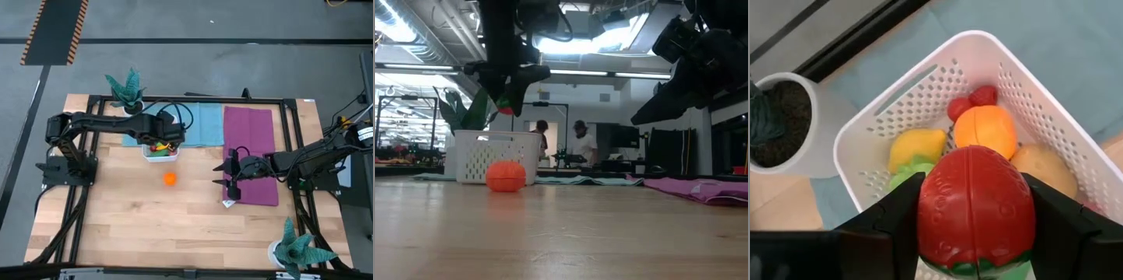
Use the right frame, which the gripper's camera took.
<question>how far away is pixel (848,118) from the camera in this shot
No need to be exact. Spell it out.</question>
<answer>twenty-seven centimetres</answer>
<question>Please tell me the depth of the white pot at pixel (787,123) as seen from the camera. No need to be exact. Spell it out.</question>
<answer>twenty-three centimetres</answer>
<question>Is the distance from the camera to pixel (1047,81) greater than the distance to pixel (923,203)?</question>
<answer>yes</answer>
